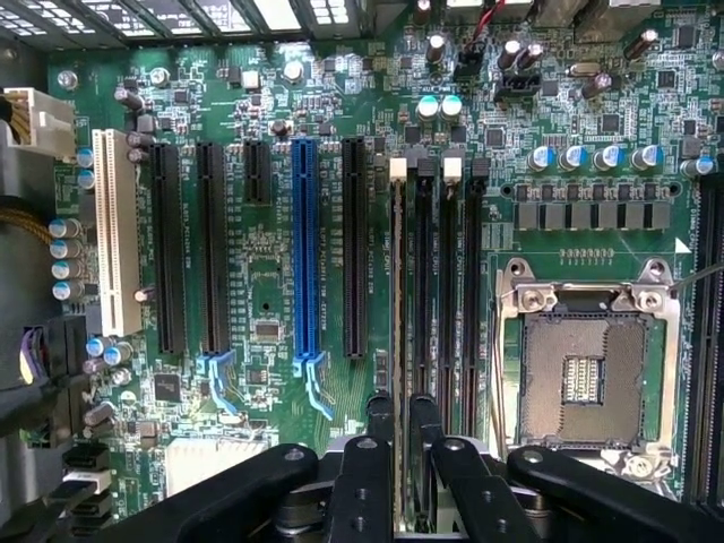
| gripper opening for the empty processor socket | 2 inches |
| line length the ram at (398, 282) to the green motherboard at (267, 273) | 2 inches |
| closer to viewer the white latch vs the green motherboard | The white latch |
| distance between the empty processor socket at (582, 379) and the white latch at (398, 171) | 5 inches |
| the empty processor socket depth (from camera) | 7 inches |
